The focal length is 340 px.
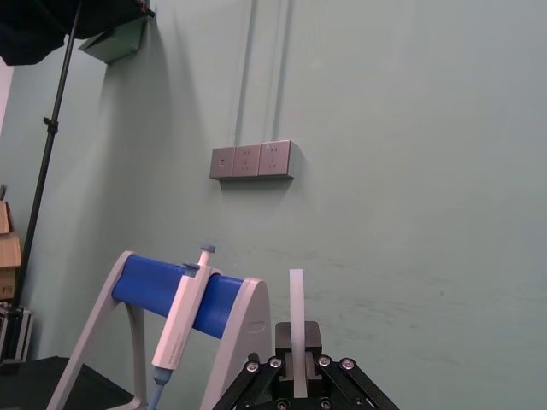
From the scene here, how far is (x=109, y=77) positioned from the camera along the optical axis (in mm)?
1469

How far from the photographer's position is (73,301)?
133.5cm

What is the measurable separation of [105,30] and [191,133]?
0.49 metres

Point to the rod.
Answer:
[297, 308]

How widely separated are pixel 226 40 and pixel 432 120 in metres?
0.70

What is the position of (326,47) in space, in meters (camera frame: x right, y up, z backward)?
(0.123, 0.410, -0.841)

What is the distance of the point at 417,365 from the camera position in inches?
24.01

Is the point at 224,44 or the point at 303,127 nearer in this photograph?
the point at 303,127

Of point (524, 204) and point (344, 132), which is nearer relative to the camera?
point (524, 204)

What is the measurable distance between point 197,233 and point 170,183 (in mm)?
221

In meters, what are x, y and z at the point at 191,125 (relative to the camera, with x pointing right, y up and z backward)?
(-0.278, 0.277, -1.089)

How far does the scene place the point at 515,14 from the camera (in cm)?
62.2

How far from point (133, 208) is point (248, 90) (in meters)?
0.59

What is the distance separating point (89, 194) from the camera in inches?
55.11

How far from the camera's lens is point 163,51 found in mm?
1253

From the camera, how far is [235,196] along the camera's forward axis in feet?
3.05

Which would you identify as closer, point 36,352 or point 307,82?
point 307,82

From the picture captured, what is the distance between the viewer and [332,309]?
721 mm
